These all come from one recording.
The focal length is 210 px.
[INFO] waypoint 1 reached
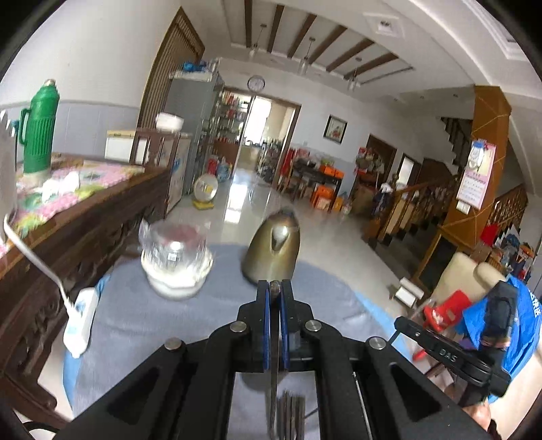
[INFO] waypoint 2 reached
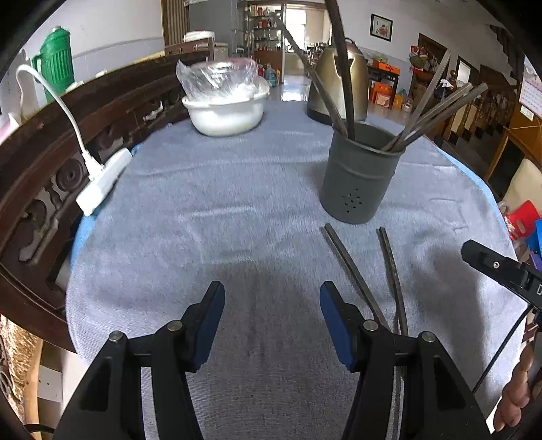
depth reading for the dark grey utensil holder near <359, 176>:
0.6 feet.
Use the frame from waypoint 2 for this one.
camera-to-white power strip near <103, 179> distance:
0.8 feet.
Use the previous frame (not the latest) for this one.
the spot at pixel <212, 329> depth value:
1.3 feet.
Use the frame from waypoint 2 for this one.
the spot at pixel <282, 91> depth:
9.5 feet.
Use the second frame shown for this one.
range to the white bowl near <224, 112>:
1.1 feet.
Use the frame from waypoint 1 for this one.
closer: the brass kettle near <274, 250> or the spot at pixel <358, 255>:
The brass kettle near <274, 250>.
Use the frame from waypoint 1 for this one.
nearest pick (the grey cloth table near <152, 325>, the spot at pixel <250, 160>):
The grey cloth table near <152, 325>.
